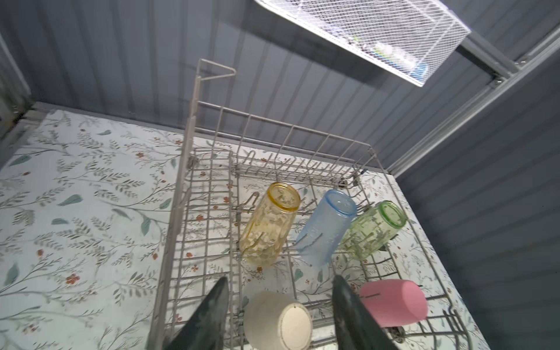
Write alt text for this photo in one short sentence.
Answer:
A dark gripper reaches over a wire rack holding colored glasses and cups on a leaf-patterned surface.
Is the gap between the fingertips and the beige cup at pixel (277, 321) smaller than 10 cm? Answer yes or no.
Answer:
no
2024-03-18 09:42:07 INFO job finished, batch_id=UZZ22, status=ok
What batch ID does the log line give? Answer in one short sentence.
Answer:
The batch ID in the log line is UZZ22.
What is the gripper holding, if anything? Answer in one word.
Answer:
Nothing
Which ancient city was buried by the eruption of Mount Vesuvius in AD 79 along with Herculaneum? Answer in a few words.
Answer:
The Roman city of Pompeii
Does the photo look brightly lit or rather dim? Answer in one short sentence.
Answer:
The photo looks rather dim, with soft and muted light.
